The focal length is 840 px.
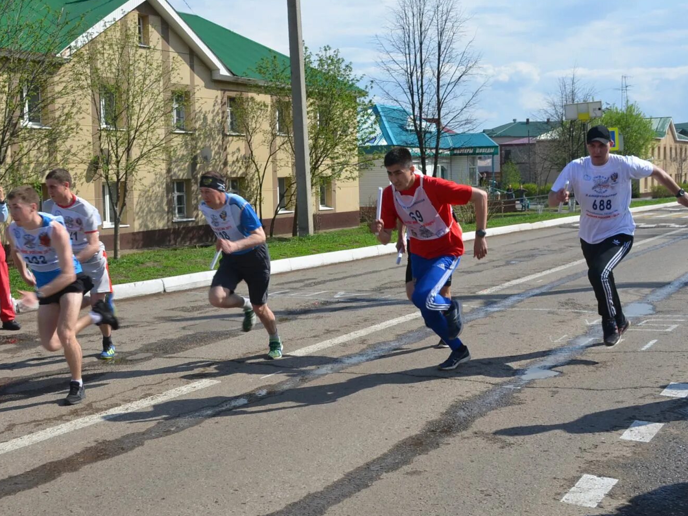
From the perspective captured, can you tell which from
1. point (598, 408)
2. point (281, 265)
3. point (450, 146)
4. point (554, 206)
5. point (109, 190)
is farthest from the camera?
point (450, 146)

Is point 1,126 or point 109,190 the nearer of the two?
point 1,126

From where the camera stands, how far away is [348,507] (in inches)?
166

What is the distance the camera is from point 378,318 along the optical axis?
32.5 ft

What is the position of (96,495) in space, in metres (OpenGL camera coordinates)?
(-1.30, -1.25, -4.44)

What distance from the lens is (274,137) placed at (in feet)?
105

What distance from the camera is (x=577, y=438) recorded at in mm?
5247

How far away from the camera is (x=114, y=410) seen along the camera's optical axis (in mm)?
6143

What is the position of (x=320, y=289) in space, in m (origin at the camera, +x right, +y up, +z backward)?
(-0.37, -0.49, -13.19)

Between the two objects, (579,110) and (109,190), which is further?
(579,110)

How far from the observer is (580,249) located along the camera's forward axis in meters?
19.7

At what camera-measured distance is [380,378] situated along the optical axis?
6924 millimetres

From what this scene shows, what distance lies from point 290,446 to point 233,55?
30008 mm

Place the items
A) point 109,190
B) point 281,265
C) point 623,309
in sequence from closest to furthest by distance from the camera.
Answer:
point 623,309, point 281,265, point 109,190

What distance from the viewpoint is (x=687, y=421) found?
5521mm

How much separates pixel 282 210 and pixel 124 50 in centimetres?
1196

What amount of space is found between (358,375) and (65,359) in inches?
118

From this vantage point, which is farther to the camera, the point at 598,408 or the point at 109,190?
the point at 109,190

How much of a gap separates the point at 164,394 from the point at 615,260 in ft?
13.8

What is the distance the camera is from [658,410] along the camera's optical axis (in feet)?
19.1

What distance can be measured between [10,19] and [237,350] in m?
14.1

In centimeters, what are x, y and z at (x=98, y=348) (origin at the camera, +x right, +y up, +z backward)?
(-252, -93, -862)

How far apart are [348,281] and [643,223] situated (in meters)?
18.8
